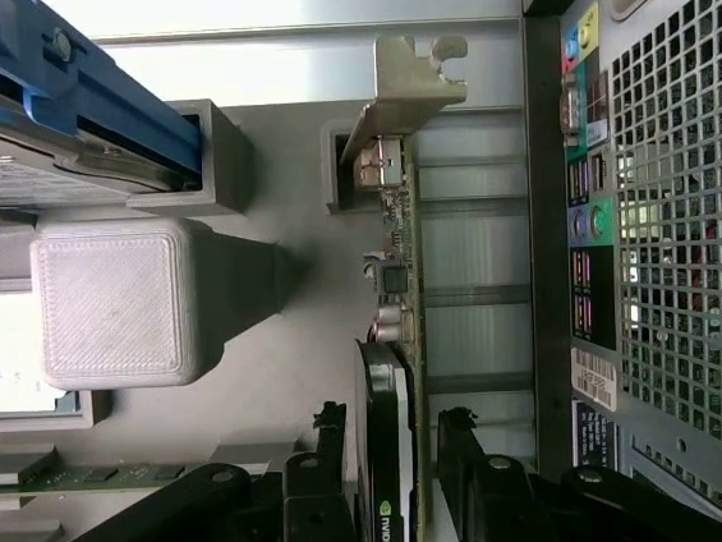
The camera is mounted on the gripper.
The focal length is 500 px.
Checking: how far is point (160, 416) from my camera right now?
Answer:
22.8 cm
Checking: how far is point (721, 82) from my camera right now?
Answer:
11.8 cm
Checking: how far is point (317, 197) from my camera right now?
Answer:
22.5 cm
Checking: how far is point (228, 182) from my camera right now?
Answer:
19.7 cm
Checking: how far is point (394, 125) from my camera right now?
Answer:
12.9 cm
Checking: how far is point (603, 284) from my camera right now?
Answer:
18.2 cm
